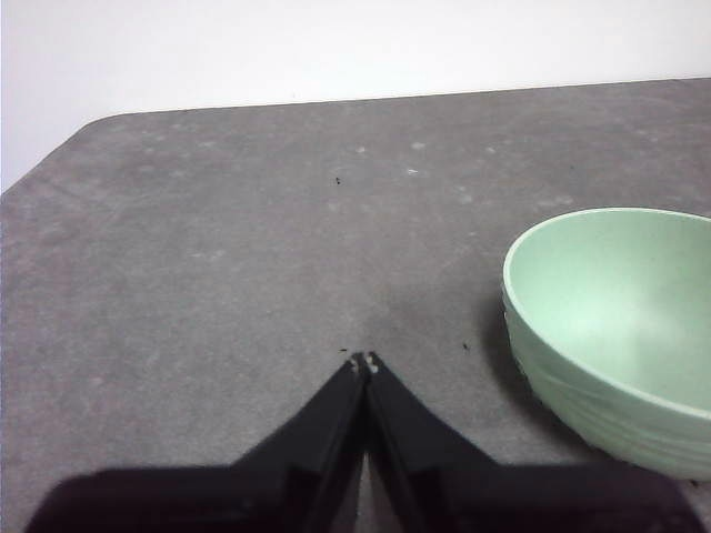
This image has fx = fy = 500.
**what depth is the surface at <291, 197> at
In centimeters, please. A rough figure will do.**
49 centimeters.

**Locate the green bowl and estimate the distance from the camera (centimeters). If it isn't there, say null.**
<622, 334>, 29 centimeters

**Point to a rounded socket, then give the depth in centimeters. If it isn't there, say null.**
null

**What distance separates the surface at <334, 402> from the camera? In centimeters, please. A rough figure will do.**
10 centimeters.

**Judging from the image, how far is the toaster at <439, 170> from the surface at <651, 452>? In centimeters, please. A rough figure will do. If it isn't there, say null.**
null

